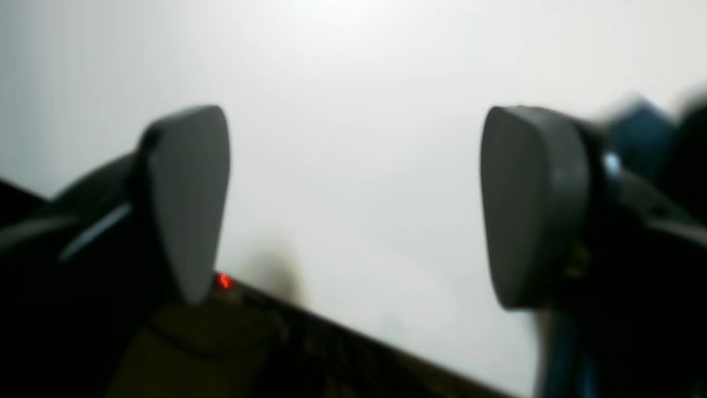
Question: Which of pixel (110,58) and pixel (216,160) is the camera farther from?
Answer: pixel (110,58)

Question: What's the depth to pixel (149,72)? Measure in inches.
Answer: 6.5

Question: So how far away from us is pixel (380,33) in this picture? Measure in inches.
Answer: 7.5

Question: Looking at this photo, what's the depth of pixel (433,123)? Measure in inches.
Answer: 7.9

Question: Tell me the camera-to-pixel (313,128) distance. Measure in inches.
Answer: 7.3

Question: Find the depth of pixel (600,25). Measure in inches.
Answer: 8.9

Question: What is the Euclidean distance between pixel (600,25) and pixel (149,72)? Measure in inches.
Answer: 8.1

